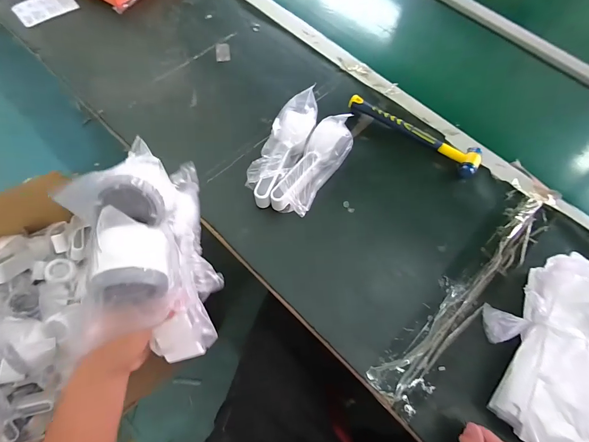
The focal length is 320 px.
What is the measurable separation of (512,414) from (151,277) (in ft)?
1.407

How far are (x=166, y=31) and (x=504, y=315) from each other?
0.797m

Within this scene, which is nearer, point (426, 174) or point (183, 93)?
point (426, 174)

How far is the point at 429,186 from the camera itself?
535 mm

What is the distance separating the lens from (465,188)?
52.7 cm

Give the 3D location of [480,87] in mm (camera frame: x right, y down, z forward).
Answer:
(615, -439, 1061)

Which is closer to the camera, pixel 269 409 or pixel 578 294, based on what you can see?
pixel 578 294

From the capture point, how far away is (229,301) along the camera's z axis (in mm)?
1111

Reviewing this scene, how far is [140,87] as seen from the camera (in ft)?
1.985

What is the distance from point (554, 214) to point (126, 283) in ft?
1.989

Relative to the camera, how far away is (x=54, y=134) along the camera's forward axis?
5.178 feet

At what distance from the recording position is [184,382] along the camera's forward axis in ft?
3.556

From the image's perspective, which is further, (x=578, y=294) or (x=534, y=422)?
(x=578, y=294)

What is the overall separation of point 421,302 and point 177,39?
0.682m

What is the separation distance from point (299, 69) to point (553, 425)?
2.129ft

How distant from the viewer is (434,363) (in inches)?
16.83

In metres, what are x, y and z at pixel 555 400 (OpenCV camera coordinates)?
(0.299, 0.206, 0.368)

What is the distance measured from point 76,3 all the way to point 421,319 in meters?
0.899

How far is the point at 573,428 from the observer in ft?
1.176

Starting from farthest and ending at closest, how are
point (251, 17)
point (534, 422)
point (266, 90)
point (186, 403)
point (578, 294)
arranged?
point (186, 403), point (251, 17), point (266, 90), point (578, 294), point (534, 422)

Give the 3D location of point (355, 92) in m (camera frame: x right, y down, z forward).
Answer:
(0.114, -0.242, 0.605)

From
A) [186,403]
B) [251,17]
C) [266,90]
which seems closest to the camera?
[266,90]

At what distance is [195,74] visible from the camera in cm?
62.3
